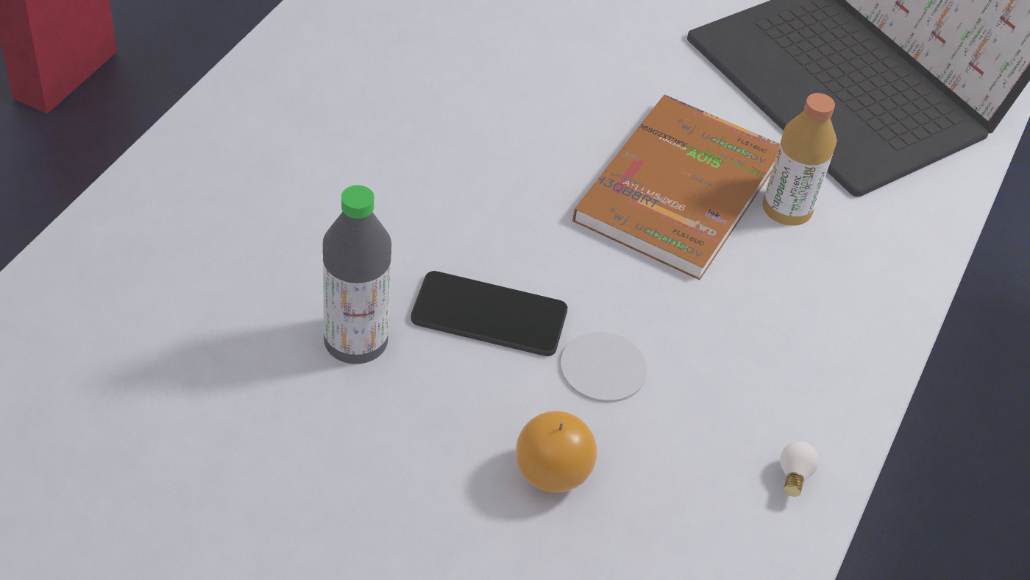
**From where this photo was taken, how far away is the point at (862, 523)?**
229 cm

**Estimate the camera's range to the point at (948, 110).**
183 cm

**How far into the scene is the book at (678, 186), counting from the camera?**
169 cm

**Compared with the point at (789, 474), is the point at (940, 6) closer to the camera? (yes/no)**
no

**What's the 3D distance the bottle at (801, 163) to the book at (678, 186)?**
14 cm

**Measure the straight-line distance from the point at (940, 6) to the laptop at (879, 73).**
11 cm

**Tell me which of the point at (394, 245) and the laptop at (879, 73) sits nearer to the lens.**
the point at (394, 245)

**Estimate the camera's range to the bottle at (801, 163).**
162 cm

